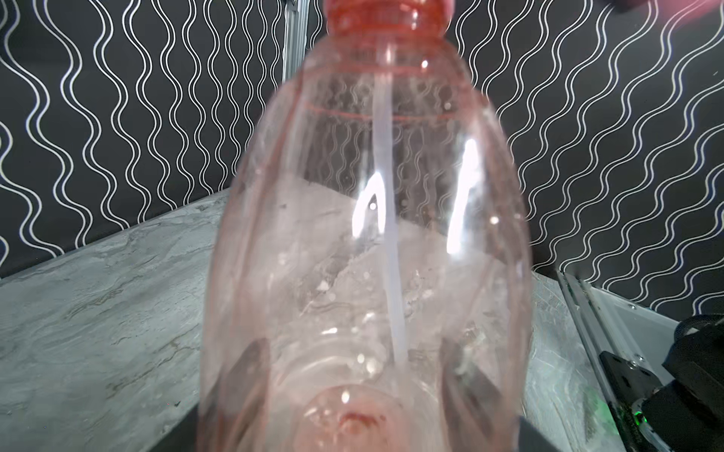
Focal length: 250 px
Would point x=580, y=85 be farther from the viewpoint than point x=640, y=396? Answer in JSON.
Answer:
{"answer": true}
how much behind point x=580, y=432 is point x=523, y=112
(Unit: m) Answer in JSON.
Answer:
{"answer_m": 0.183}
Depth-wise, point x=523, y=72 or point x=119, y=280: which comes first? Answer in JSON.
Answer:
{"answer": "point x=119, y=280"}
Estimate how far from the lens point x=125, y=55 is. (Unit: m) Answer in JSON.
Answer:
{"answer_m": 0.329}
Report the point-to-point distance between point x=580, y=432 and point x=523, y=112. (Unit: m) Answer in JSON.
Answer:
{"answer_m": 0.456}
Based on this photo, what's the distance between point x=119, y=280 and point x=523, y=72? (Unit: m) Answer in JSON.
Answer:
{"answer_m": 0.688}
